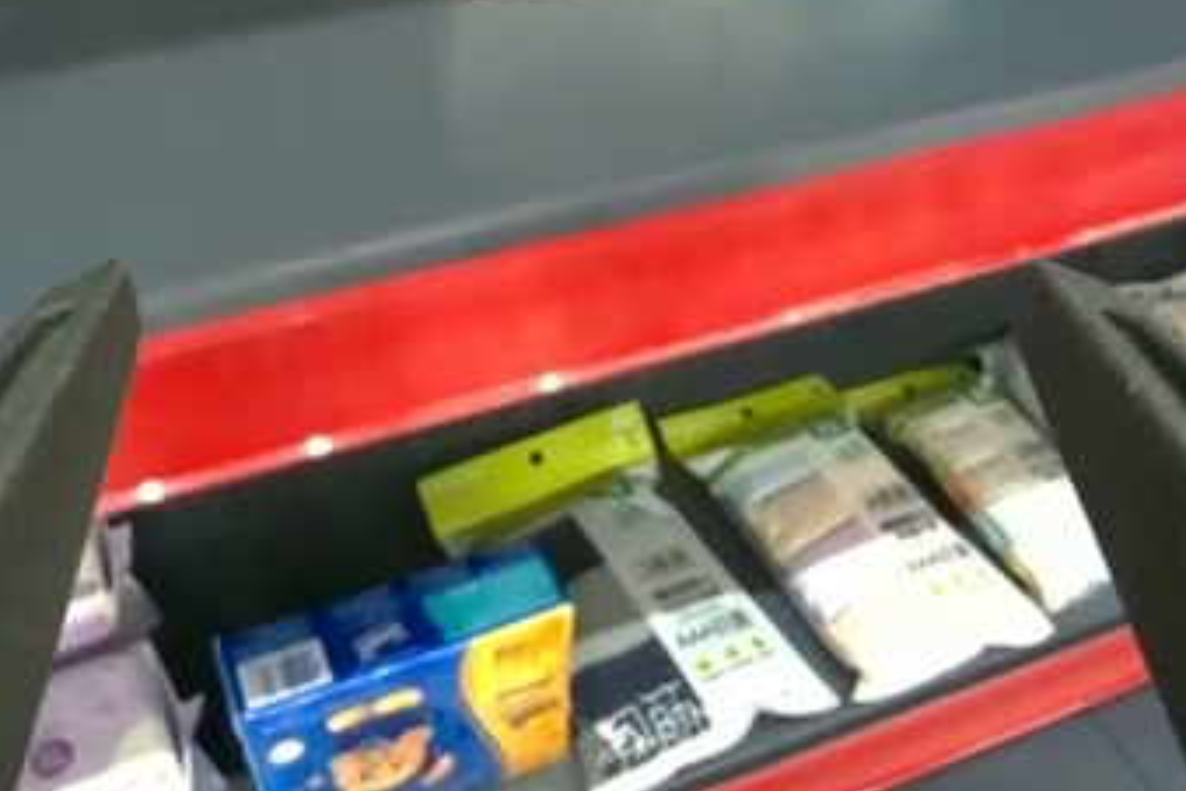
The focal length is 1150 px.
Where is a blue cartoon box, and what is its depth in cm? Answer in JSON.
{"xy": [404, 684], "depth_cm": 52.1}
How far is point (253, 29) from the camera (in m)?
0.380
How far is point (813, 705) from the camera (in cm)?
63.3
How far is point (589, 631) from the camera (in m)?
0.652
